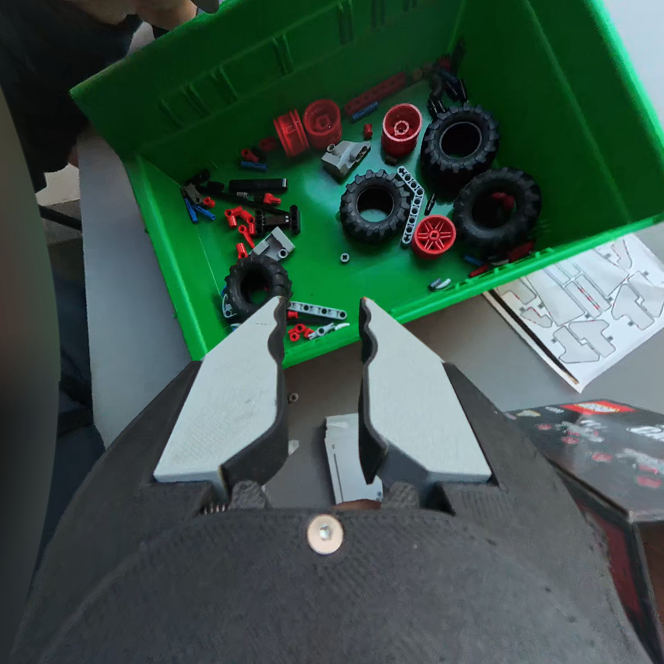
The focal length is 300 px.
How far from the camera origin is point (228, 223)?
0.268 meters

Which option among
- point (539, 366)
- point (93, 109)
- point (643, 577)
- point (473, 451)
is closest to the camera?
point (473, 451)

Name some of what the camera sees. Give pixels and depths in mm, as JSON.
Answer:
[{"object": "black tyre", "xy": [256, 286], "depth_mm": 266}, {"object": "green bin", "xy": [206, 89], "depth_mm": 207}, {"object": "dark set box", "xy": [614, 462], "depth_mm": 141}, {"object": "spoked red hub", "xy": [433, 237], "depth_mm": 238}, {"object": "grey perforated beam", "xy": [412, 208], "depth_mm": 247}]

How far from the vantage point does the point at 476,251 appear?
0.806 ft

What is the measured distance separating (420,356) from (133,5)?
287mm

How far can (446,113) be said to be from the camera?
225mm

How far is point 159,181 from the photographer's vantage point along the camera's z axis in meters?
0.247

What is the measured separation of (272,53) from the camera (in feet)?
0.660

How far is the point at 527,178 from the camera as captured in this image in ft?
0.657

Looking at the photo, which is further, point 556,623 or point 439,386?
point 439,386

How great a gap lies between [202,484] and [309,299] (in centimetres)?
21.1

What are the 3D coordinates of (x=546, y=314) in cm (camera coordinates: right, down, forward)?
(17.0, -1.4, 24.1)

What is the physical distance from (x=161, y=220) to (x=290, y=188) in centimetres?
11.1

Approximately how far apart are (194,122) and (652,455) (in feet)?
1.133

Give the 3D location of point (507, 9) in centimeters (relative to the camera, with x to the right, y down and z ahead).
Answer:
(10.9, -20.1, 18.7)

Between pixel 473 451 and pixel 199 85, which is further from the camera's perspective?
pixel 199 85

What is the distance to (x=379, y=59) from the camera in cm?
23.2

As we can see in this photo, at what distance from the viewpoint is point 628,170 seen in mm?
157
